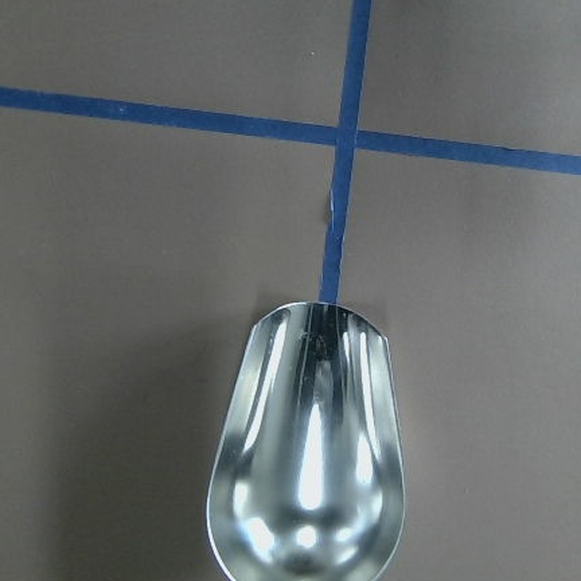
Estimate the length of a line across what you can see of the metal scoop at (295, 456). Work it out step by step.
True span ≈ 9.4 cm
Edges: (217, 456), (400, 456)
Apparent span = 400 - 217 = 183 px
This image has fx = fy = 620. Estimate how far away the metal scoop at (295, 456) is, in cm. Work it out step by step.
Depth = focal length × true span / apparent span = 620 × 9.4 / 183 = 31.8 cm
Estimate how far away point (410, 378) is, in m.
0.346
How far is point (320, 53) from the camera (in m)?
0.330
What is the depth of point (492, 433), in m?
0.350
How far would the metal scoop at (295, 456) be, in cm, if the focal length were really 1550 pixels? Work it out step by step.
Depth = focal length × true span / apparent span = 1550 × 9.4 / 183 = 79.6 cm
